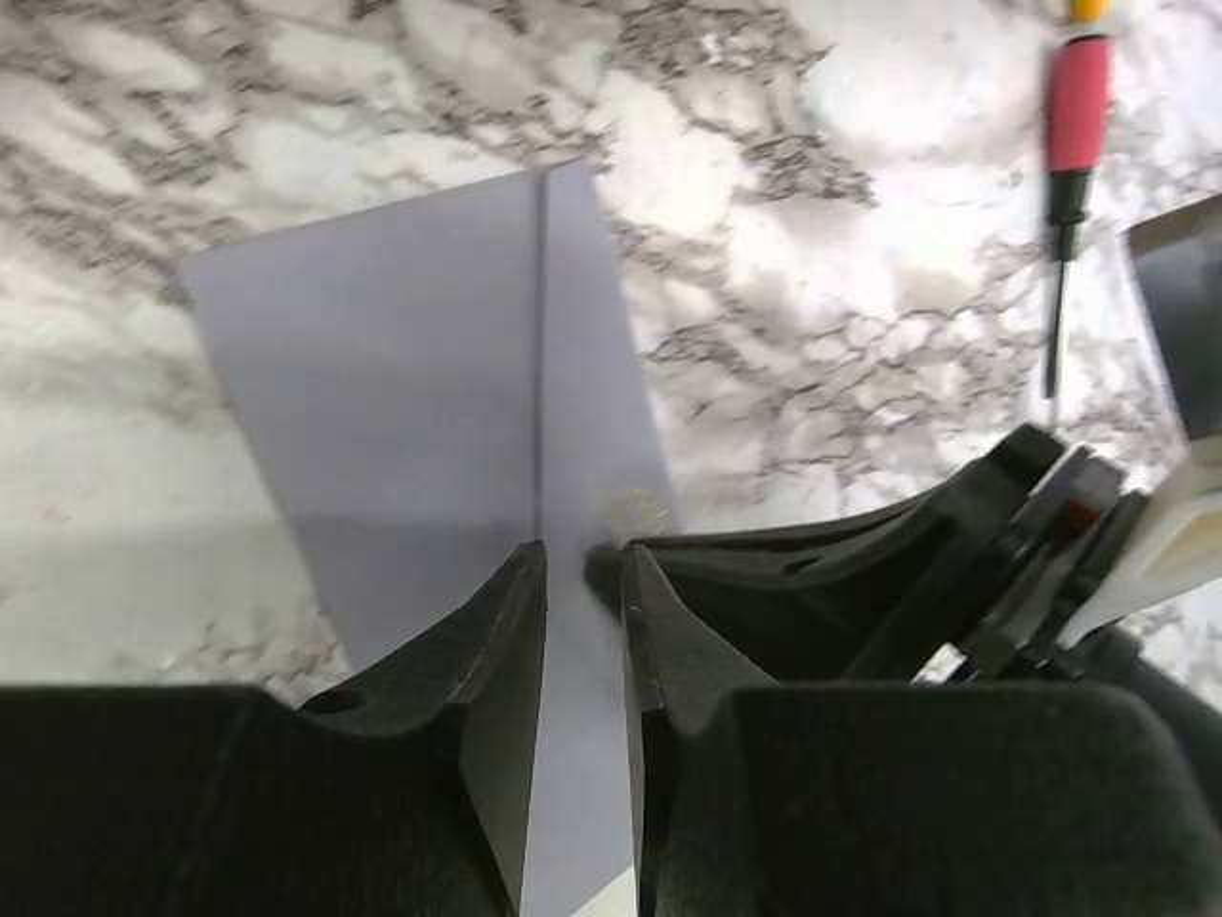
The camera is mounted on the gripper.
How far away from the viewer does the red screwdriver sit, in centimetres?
33.0
